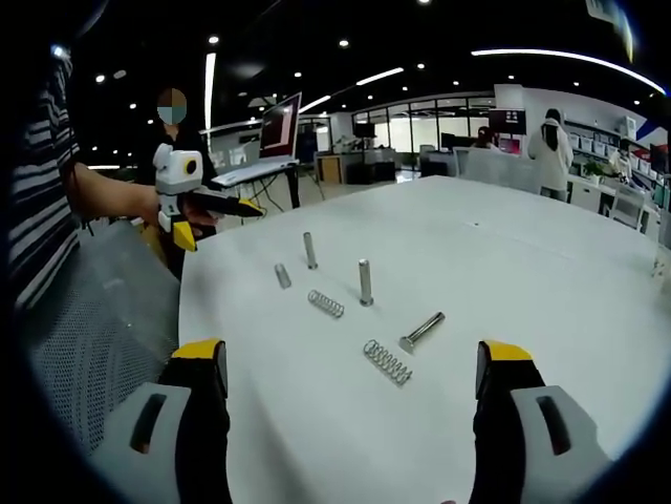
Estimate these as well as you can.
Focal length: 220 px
As for pixel <511, 122> and pixel <409, 138>, the farther away is pixel <409, 138>.
When pixel <478, 180> and pixel <434, 102> are compared by camera distance, the farther is pixel <434, 102>.
The distance separating pixel <410, 150> and pixel <511, 122> is roughly 10.4 ft.
